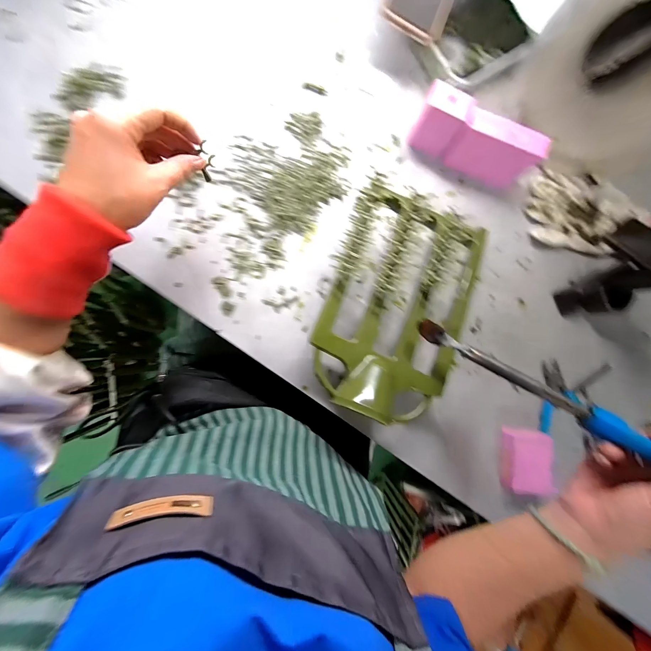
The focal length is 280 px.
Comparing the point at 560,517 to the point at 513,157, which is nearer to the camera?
the point at 560,517

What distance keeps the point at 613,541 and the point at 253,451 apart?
0.34 m

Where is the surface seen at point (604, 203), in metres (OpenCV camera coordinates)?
(0.438, -0.191, 0.437)

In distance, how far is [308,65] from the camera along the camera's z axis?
1.332ft

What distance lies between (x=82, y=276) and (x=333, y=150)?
13.41 inches

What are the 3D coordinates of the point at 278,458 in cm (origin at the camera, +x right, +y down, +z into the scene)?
(-5.4, 15.2, 31.9)

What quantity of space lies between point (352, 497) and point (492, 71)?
583mm

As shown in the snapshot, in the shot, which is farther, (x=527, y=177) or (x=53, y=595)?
(x=527, y=177)

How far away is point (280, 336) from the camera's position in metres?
0.37

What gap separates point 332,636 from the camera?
0.16m

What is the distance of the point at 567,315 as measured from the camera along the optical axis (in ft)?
1.40

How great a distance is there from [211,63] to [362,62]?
0.22m

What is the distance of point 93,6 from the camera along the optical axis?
36.6cm

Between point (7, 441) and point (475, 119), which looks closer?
point (7, 441)

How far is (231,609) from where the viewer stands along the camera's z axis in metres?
0.15

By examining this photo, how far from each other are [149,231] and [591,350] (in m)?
0.65

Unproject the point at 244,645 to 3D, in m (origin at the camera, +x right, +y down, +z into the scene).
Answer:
(-0.042, 0.166, 0.144)

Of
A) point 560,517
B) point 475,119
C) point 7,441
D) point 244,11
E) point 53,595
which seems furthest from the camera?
point 244,11

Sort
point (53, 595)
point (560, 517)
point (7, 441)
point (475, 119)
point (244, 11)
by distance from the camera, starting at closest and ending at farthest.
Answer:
point (53, 595) < point (7, 441) < point (560, 517) < point (475, 119) < point (244, 11)

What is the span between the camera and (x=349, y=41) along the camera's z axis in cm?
41.1

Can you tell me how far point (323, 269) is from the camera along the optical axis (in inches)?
14.97

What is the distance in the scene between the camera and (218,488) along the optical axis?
0.709 ft

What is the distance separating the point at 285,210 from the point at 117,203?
19.4 cm
